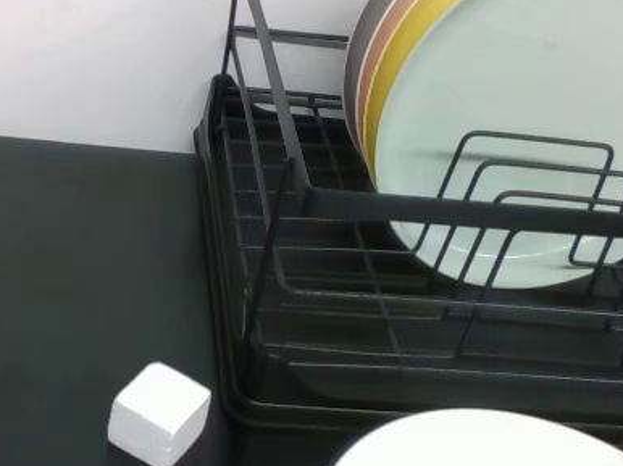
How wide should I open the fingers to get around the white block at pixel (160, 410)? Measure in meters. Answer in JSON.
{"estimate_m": 0.043}
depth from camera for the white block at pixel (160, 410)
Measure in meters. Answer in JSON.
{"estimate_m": 0.449}
